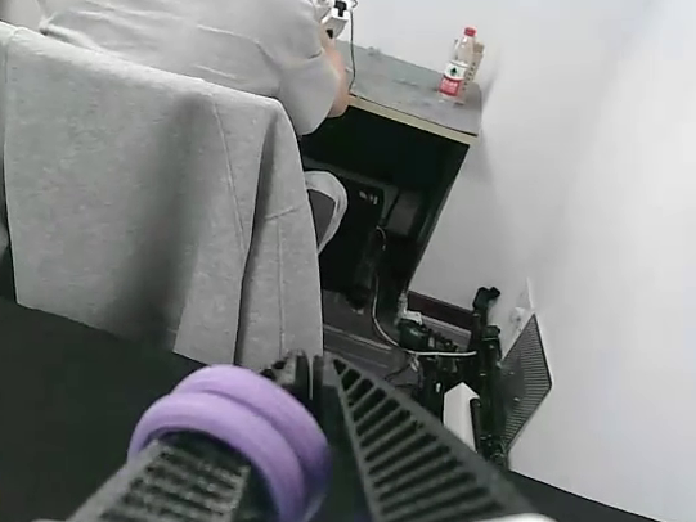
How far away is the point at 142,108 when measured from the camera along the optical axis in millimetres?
590

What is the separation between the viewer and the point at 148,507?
0.083 meters

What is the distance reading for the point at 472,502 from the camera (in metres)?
0.083

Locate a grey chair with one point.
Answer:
(137,203)

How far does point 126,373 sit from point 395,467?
0.505 m

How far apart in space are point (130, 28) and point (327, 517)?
62.8 cm

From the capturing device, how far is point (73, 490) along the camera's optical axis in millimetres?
443

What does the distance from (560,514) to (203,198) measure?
484 mm

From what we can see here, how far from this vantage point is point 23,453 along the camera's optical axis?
0.457 metres

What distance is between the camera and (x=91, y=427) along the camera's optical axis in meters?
0.490

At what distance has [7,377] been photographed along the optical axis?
19.98 inches

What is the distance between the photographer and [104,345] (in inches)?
22.28

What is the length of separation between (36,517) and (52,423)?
0.265 feet

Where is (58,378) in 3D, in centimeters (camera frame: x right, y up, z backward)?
(-25.6, -10.4, -52.1)

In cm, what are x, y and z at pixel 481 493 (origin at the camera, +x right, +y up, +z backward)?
(2.0, -3.4, -8.4)
